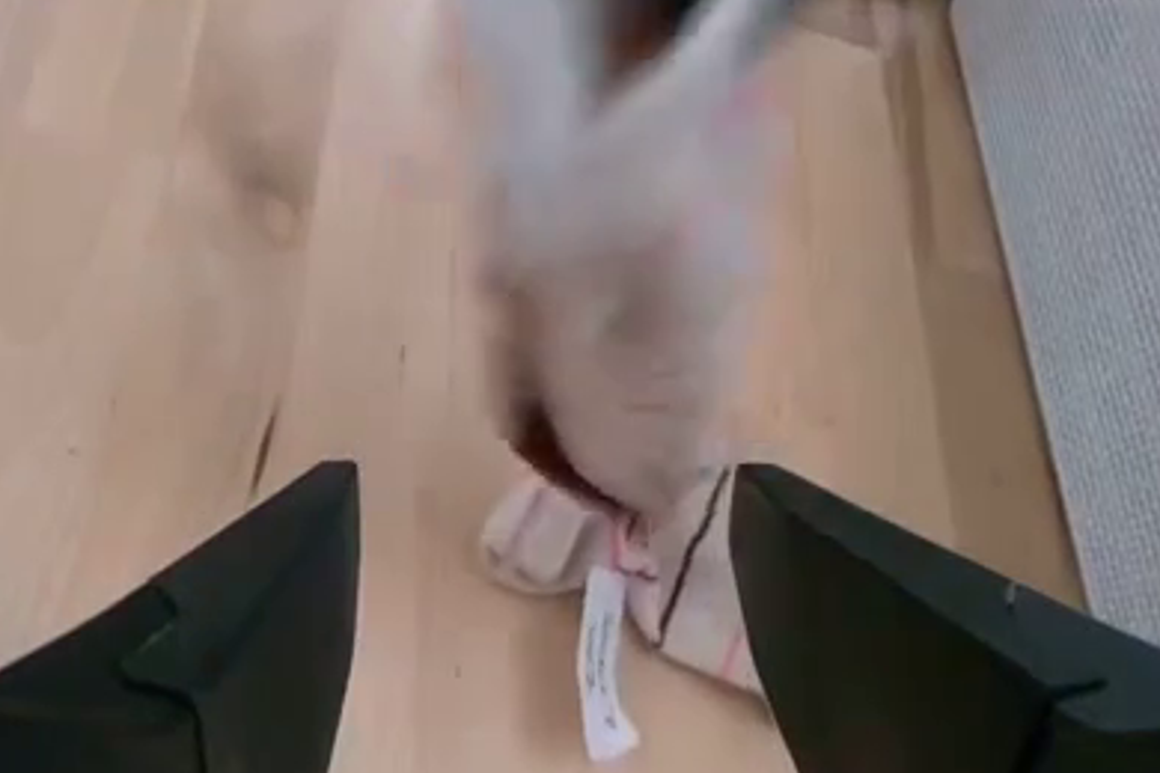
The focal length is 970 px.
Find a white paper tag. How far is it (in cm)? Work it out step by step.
Position in the image: (602, 610)
Endpoints: (594, 566), (612, 755)
Apparent size = sqrt((612 - 594)^2 + (755 - 566)^2) = 190 px
True size ≈ 5.3 cm
Depth = focal length * true size / apparent size = 970 * 5.3 / 190 = 27.1 cm
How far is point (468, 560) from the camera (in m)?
0.286
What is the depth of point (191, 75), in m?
0.324
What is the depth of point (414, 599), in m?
0.277
